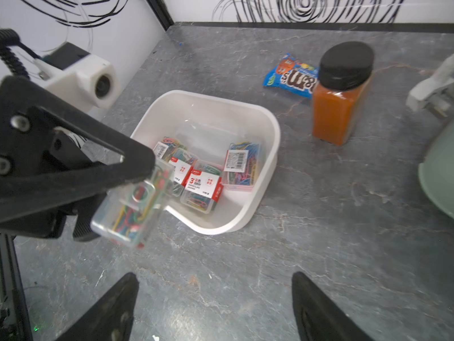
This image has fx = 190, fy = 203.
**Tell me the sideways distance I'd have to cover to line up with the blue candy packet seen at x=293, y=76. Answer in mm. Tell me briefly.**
Just about 118 mm to the right.

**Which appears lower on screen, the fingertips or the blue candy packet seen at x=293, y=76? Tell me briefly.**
The fingertips are lower in the image.

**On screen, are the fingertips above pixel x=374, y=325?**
Yes.

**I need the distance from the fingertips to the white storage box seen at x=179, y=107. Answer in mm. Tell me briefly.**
Estimated at 304 mm.

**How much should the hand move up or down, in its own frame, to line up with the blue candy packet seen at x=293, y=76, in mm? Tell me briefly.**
The blue candy packet seen at x=293, y=76 is 77 mm up.

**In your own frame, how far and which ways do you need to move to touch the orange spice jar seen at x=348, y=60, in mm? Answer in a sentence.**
Travel 117 mm to the right, 93 mm up and 130 mm forward.

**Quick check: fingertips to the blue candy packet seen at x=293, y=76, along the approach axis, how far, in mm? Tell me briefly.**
Roughly 259 mm ahead of the tips.

